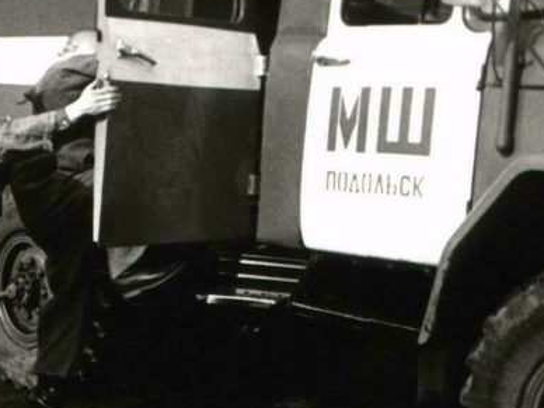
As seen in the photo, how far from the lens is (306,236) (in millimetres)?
4980

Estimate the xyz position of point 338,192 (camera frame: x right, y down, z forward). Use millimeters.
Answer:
(264, -45, 4847)

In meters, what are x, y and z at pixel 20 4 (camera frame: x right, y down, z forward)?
(-1.27, -1.01, 6.19)

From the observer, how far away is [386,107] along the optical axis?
4.66 m

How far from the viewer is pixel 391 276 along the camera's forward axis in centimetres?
488

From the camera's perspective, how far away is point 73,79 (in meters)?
5.32

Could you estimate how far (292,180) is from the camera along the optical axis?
16.5 ft

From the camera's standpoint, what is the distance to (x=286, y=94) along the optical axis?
5089 mm

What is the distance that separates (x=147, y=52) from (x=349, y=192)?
3.17ft

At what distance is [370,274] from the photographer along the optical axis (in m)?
4.93

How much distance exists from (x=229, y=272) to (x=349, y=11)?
1.36m

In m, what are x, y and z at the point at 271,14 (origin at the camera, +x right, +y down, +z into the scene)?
(0.00, -0.87, 5.61)

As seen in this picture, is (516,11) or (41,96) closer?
(516,11)

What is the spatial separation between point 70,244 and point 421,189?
162cm

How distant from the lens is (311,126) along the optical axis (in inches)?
195

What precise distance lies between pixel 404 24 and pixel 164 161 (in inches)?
43.3

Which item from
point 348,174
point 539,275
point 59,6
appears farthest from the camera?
point 59,6

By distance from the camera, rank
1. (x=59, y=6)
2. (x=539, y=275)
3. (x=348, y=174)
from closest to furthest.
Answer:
(x=539, y=275), (x=348, y=174), (x=59, y=6)

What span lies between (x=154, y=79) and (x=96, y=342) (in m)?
1.61

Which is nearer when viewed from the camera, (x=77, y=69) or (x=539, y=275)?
(x=539, y=275)

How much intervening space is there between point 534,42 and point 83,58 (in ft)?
6.80

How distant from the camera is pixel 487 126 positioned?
436 centimetres

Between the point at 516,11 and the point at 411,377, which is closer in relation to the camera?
the point at 516,11
